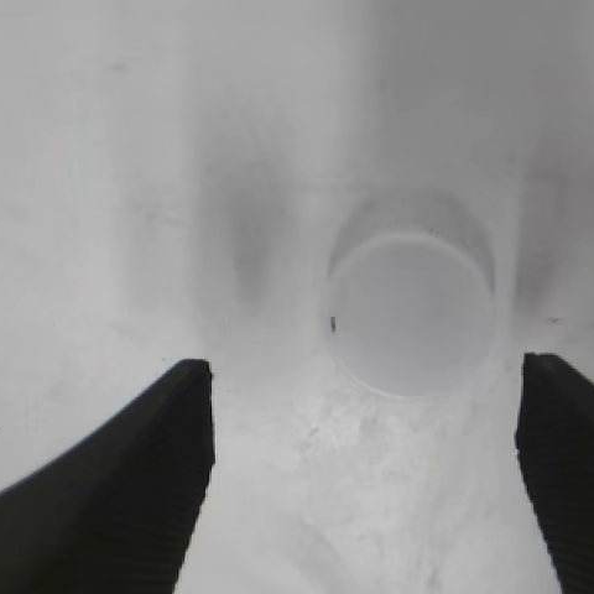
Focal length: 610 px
side offset from the jaws to the white cap located at column 410, row 309 (mm; positive means left) ... -11
the white cap located at column 410, row 309 vertical displacement from gripper boresight, wrist camera (mm; use signs: + is up) ... 6
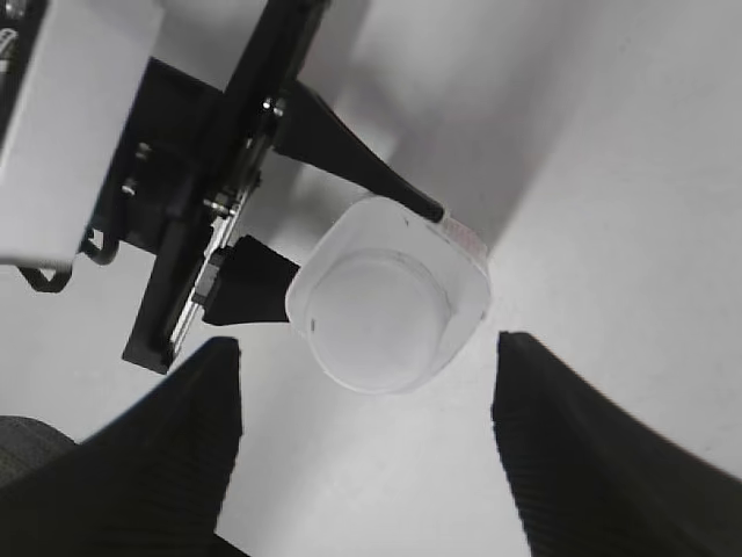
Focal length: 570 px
side offset from the jaws to the cap located at column 373, row 324 (mm; count left as positive) ... -2
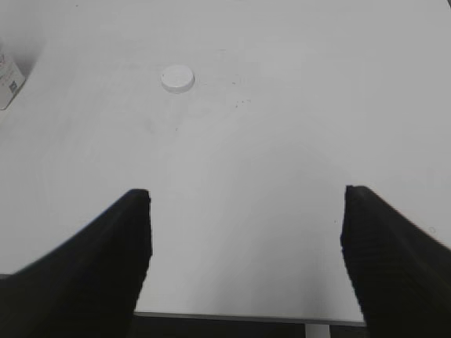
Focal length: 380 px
side offset from the jaws to the bottle located at column 9, row 79 (mm; use signs: + is left) ... 266
